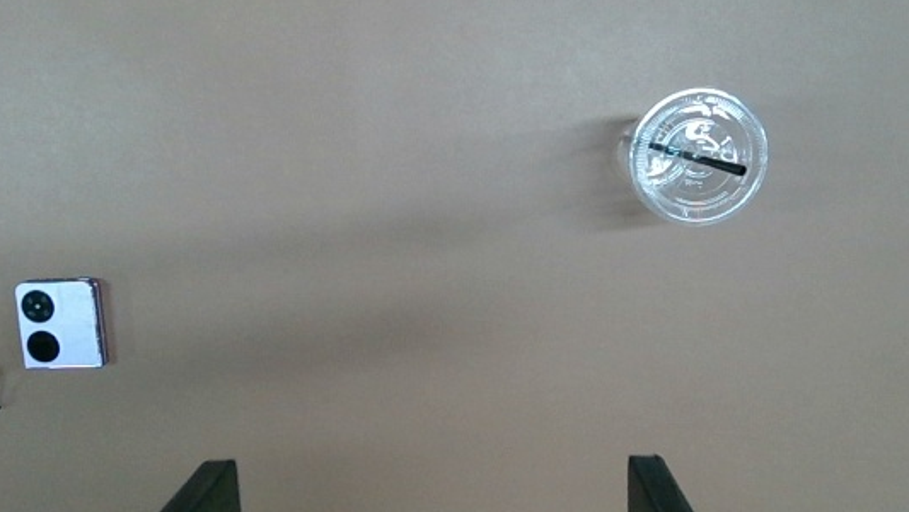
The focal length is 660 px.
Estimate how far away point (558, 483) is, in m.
0.66
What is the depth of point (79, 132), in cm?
61.4
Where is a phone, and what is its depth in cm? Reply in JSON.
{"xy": [58, 311], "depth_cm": 62.1}
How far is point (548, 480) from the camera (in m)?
0.65
